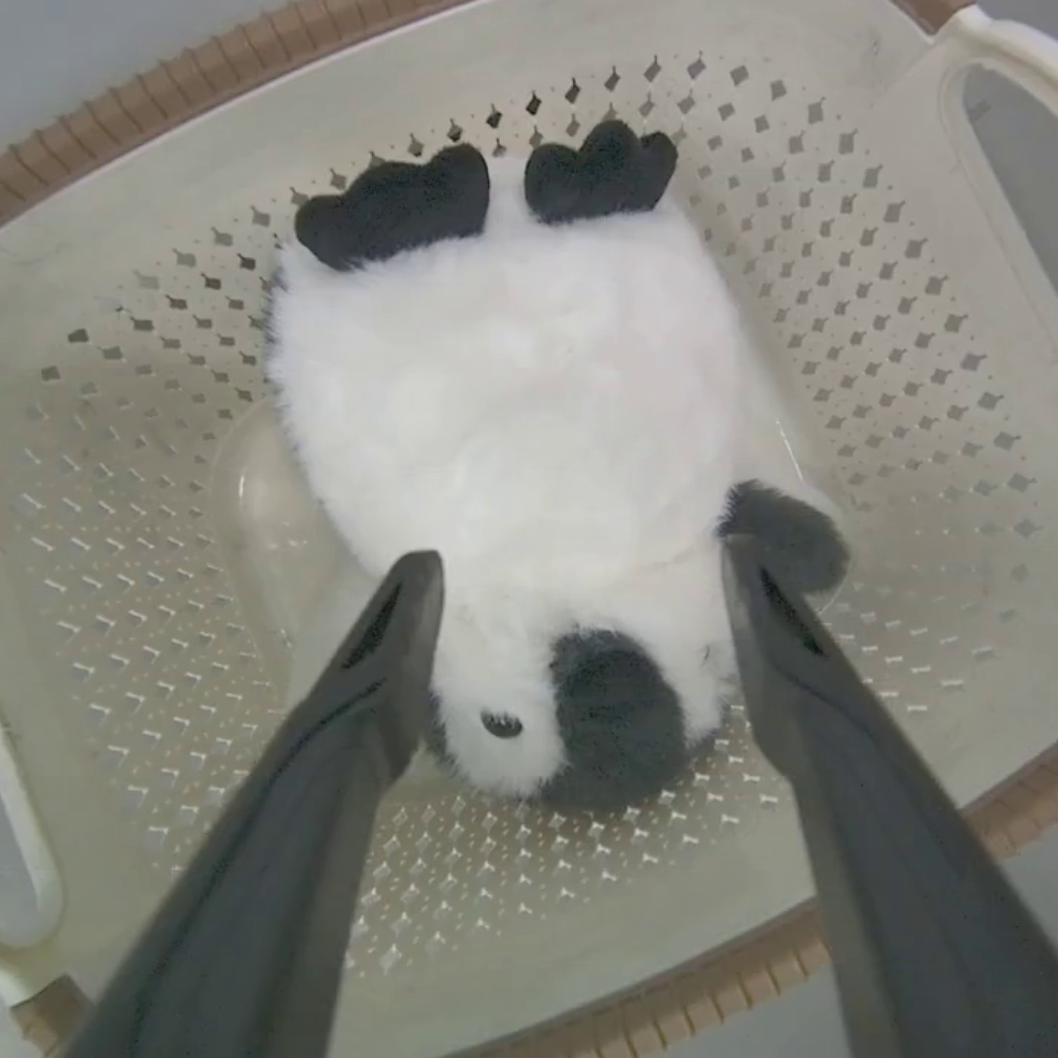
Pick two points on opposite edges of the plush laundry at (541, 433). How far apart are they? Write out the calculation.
Physical size: about 19.1 cm
Endpoints: (423, 160), (685, 762)
Size in the image = sqrt((685 - 423)^2 + (762 - 160)^2) = 657 px
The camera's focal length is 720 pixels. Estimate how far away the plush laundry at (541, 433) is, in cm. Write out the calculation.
Distance = focal length * physical size / size in the image = 720 * 19.1 / 657 = 20.9 cm
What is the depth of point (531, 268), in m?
0.195
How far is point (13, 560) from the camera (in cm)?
18.2
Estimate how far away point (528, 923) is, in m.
0.180
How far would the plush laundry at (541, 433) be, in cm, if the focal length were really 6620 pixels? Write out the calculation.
Distance = focal length * physical size / size in the image = 6620 * 19.1 / 657 = 192.5 cm
